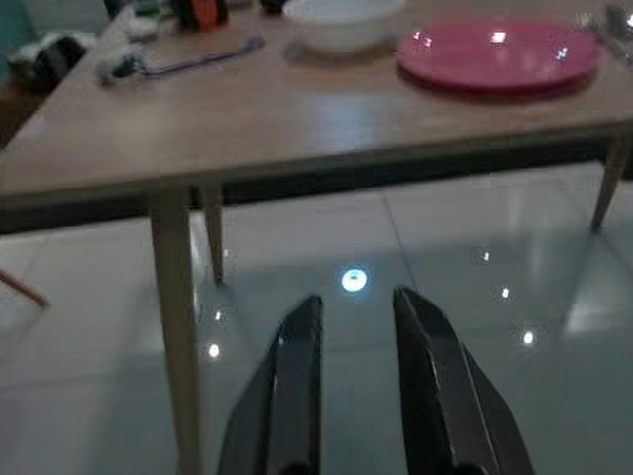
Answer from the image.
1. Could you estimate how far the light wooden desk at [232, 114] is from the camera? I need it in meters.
0.509 meters
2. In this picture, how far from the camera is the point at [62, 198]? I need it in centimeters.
42.7 centimeters
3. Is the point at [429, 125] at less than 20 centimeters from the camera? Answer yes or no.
no
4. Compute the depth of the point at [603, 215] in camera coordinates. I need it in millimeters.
1400 millimeters
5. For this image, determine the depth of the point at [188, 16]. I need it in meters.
0.736 meters
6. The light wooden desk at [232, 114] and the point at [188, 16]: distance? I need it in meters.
0.319 meters
